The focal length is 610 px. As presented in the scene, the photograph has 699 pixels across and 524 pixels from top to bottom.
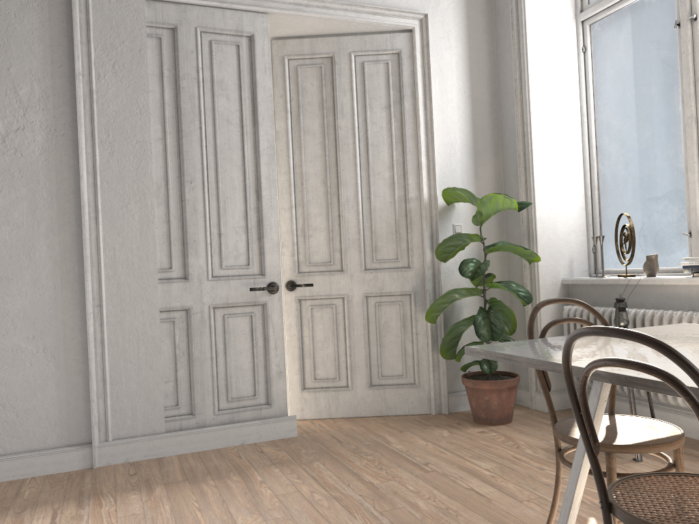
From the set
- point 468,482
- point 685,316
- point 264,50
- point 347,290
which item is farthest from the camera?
point 347,290

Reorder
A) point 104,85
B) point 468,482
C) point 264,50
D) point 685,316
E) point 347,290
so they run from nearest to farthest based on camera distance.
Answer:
point 468,482 → point 685,316 → point 104,85 → point 264,50 → point 347,290

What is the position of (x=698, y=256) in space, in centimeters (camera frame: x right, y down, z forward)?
(212, -6, 367)

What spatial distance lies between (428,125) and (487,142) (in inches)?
21.1

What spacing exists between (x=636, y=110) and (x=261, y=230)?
2.66 metres

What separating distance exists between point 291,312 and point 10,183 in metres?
1.97

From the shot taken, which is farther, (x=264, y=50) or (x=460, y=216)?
(x=460, y=216)

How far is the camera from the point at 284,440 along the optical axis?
391cm

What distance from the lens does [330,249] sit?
4.44m

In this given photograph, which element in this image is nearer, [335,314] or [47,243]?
[47,243]

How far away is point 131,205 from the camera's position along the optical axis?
367cm

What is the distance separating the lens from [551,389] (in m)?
4.36

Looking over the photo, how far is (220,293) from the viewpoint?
387 cm

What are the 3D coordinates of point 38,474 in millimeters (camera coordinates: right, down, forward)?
(-1758, 1173, 3423)

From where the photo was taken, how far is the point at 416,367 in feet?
14.5

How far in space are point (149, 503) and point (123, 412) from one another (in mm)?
852

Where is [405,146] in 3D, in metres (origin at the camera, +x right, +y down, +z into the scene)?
(0.41, -0.88, 4.42)

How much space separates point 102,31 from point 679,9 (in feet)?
11.6

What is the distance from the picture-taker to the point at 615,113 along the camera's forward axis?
14.0 ft

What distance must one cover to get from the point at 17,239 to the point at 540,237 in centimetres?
339

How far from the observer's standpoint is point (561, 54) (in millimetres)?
4464

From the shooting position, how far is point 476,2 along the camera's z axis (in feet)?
15.2

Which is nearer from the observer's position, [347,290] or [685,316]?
[685,316]
